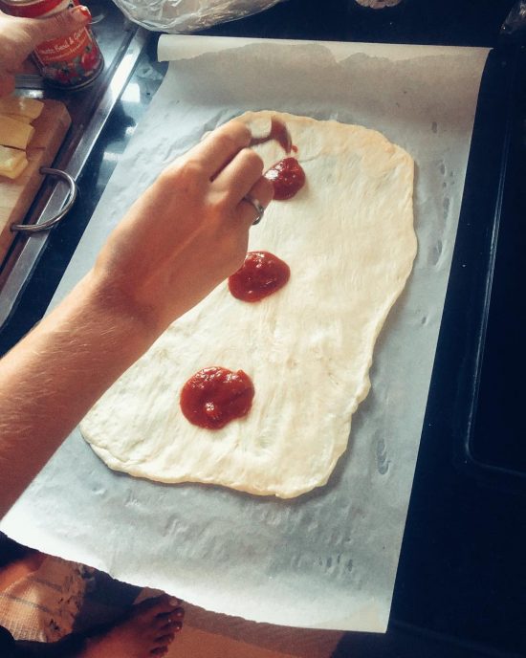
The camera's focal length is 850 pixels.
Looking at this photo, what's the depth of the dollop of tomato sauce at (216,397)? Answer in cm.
From the viewpoint of this photo, the dollop of tomato sauce at (216,397) is 75.2cm away.
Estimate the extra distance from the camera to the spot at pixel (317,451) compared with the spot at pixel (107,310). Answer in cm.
The distance from the camera to the spot at pixel (317,451) exceeds that to the spot at pixel (107,310) by 11.7cm.
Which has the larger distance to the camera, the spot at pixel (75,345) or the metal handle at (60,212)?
Of the spot at pixel (75,345) and the metal handle at (60,212), the camera is farther from the metal handle at (60,212).
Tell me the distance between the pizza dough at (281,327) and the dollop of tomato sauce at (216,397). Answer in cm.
Measured point to point, the pizza dough at (281,327) and the dollop of tomato sauce at (216,397) are 8.8cm apart.
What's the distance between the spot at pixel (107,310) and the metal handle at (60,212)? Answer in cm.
Taking depth into account, the spot at pixel (107,310) and the metal handle at (60,212) are 27.1cm apart.
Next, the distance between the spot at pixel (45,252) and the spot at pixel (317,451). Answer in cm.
The distance separating the spot at pixel (45,252) and the spot at pixel (317,451) is roughly 34.2cm.
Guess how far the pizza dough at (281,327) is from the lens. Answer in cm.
The pizza dough at (281,327) has a depth from the camera of 77.5cm.
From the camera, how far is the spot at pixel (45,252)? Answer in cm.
The camera sees the spot at pixel (45,252) at a depth of 84.4cm.
